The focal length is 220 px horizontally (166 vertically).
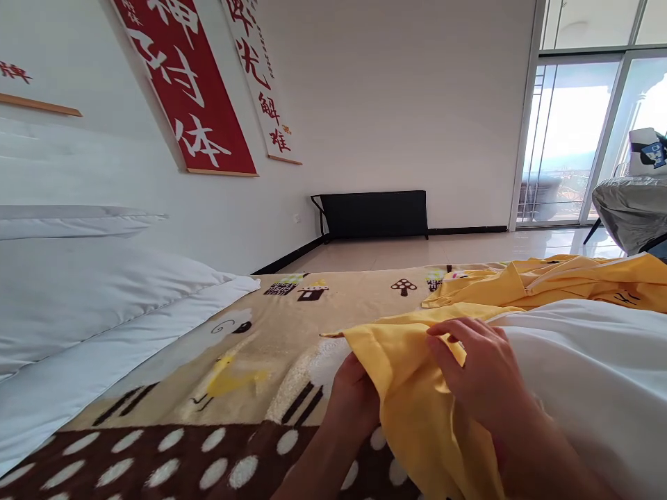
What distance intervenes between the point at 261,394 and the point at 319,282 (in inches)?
19.36

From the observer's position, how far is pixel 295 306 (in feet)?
2.481

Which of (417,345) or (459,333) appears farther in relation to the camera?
(417,345)

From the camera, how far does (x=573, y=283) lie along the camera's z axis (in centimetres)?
39.4

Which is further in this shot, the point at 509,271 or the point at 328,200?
the point at 328,200

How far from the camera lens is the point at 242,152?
1.693 metres

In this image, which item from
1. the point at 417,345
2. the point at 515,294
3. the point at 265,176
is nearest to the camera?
the point at 417,345

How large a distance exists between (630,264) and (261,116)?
2.293 metres

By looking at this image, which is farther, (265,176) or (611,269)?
(265,176)

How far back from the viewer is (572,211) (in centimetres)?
345.4

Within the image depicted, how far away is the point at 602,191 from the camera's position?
86.8 cm

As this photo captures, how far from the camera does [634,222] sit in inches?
33.31

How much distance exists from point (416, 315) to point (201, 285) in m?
0.564

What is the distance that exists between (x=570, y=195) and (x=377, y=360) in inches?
217.90

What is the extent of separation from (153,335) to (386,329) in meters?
0.652

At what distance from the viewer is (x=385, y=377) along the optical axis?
216 millimetres

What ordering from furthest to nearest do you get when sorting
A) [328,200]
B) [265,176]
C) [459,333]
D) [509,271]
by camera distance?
[328,200] > [265,176] > [509,271] > [459,333]

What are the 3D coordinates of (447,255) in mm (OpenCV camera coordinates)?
(970, 61, 1772)

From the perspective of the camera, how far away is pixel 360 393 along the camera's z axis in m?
0.236

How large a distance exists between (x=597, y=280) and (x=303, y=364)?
0.728 m

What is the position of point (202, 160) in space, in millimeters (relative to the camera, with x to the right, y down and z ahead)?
(-630, -619, 1472)

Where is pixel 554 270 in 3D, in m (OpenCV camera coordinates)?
(0.565, 0.076, 0.432)

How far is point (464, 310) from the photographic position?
37.7cm
